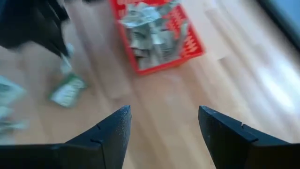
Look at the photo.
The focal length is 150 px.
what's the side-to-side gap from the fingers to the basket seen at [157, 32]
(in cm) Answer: Left by 0.3cm
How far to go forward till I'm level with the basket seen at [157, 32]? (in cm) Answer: About 16.2cm
